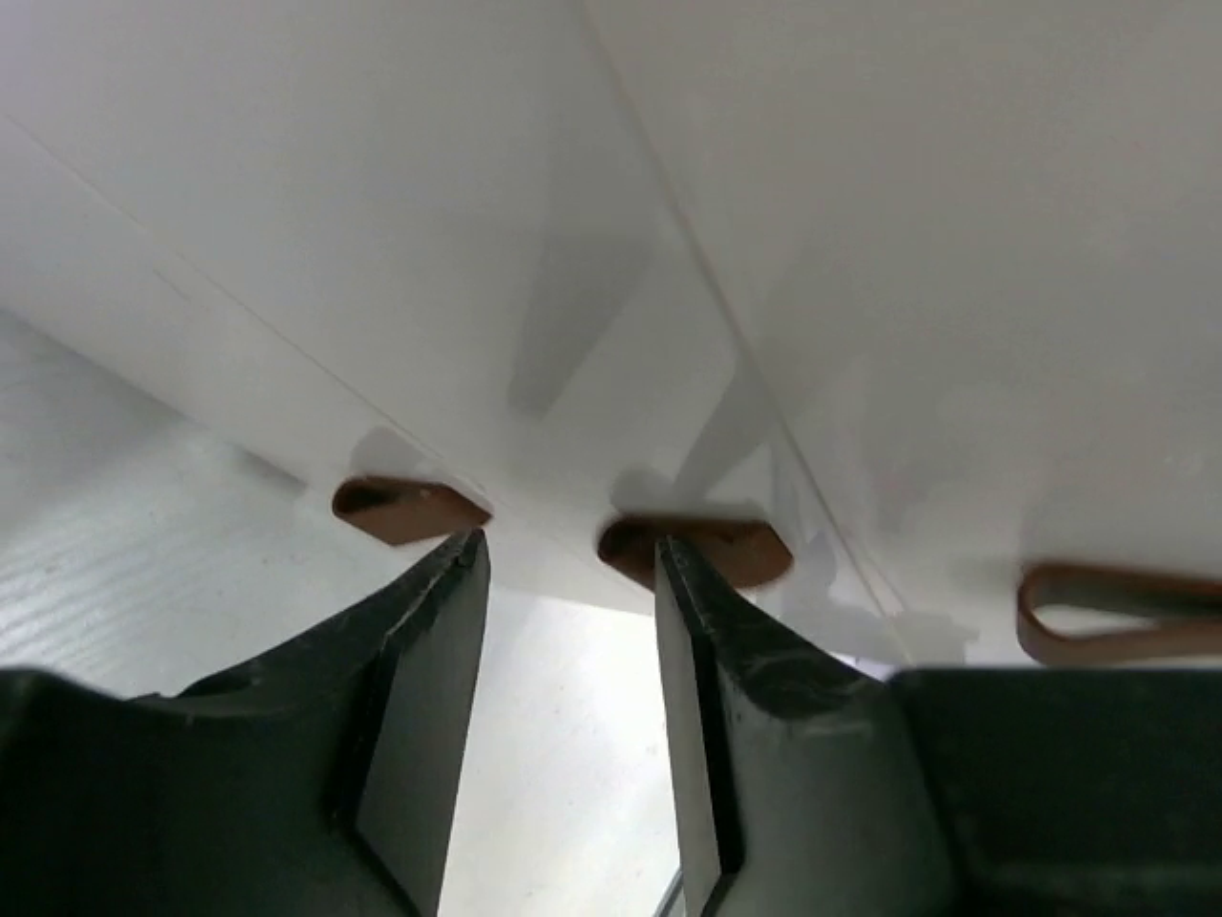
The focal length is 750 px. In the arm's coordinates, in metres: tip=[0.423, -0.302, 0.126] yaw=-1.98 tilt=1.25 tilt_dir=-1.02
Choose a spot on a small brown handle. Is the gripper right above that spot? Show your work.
Small brown handle: pixel (1180, 606)
Where the gripper would land: (569, 550)
Gap right in the image ≈ 0.013 m
Gap up in the image ≈ -0.004 m
Image right, in the arm's axes = (cos(yaw), sin(yaw)) = (cos(-1.98), sin(-1.98)) = (-0.398, -0.917)
Image up, in the arm's axes = (-sin(yaw), cos(yaw)) = (0.917, -0.398)
Move = gap right × image right + gap up × image up = 0.013 × (-0.398, -0.917) + (-0.004) × (0.917, -0.398) = (-0.009, -0.010) m
Target = tip + move = (0.423, -0.302) + (-0.009, -0.010) = (0.414, -0.312) m
Length of the move = √((-0.009)² + (-0.010)²) = 0.013 m
Lined up (within 0.02 m)? 0.013 < 0.02, so yes
